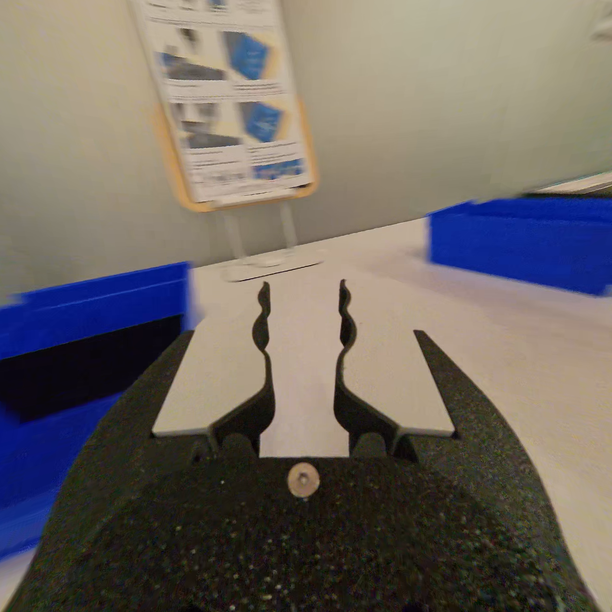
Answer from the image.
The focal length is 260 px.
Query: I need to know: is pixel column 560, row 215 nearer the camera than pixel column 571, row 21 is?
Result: yes
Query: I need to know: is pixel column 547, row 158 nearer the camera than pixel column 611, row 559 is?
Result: no
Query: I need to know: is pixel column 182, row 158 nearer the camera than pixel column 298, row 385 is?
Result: no
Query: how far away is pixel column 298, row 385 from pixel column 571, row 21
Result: 154.2cm
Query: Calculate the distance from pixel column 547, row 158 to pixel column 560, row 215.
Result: 93.7cm
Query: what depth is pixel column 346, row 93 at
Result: 68.7cm
